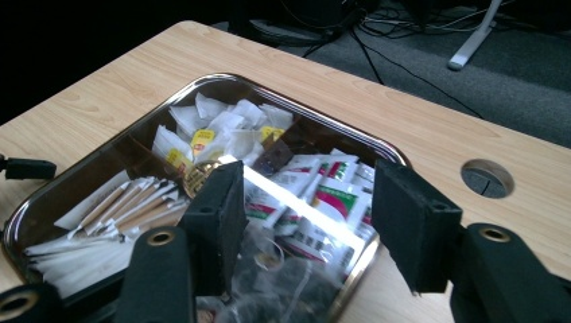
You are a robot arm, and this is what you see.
Quick one: depth of the surface at column 160, row 108 (inches)?
12.0

Find the depth of the surface at column 225, row 151. [inches]
10.9

How much further from the lens than the surface at column 457, row 230 is the surface at column 322, row 141 (inches)?
9.1

how much deeper in the frame is the surface at column 167, row 77 than the surface at column 232, row 143
[inches]
6.3

Estimate the real-world distance between the surface at column 457, row 230 and the surface at column 225, row 151. [inches]
9.1

